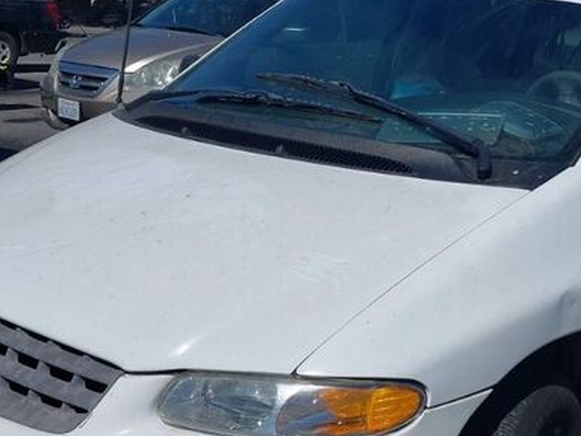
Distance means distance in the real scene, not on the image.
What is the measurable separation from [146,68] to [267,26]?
17.2ft

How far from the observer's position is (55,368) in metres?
2.44

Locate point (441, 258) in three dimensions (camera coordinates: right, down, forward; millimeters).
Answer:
(349, 93, 2433)

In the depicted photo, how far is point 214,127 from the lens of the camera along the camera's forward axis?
3.30 metres

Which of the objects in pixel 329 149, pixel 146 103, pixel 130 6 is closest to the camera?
pixel 329 149

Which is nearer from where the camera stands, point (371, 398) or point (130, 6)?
point (371, 398)

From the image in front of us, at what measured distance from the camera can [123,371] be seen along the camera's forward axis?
2336 millimetres

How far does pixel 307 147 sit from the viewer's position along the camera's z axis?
304 centimetres

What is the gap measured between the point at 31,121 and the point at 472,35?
9.58 meters

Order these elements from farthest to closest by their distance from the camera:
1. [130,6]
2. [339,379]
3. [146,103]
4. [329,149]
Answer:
[130,6] → [146,103] → [329,149] → [339,379]

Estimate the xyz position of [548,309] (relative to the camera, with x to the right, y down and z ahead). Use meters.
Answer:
(0.63, 0.22, 2.54)

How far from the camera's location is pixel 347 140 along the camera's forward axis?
302cm

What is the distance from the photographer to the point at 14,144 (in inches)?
417

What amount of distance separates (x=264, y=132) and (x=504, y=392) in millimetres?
1120

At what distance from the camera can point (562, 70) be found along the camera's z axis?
3.18 metres

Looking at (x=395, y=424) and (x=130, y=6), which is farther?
(x=130, y=6)

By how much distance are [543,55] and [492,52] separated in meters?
0.17

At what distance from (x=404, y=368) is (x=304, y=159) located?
2.98ft

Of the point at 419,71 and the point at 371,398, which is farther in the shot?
the point at 419,71

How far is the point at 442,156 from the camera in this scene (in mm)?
2861

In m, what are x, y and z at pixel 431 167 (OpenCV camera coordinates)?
(0.38, -0.14, 2.83)

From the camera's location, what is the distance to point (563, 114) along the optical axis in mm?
3036

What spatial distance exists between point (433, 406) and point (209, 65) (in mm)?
1971
